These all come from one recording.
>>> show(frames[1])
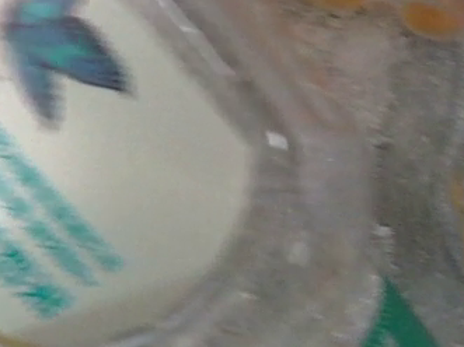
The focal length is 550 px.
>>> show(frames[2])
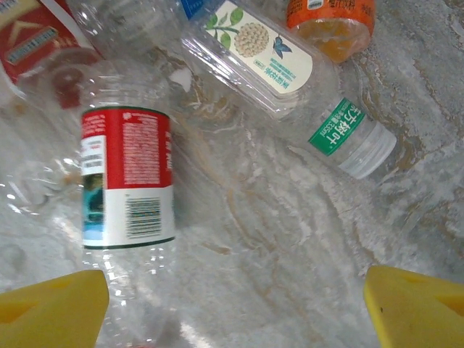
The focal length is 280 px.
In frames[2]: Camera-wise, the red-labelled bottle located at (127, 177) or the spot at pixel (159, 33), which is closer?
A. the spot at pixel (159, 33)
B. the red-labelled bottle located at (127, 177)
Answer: B
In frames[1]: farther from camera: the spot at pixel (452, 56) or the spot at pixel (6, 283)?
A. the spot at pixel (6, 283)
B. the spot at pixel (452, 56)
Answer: B
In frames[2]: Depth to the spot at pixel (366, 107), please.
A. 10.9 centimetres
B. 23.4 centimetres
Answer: B
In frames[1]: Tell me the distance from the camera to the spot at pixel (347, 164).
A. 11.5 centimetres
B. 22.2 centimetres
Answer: A
